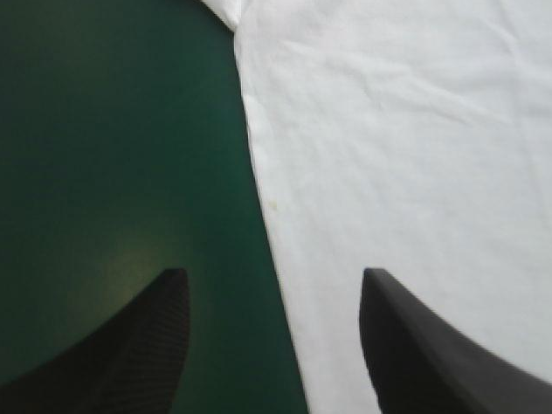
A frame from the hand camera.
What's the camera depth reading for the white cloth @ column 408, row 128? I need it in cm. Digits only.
23.6

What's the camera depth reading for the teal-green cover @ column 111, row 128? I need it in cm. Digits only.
25.4

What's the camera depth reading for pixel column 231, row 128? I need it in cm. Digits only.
24.8

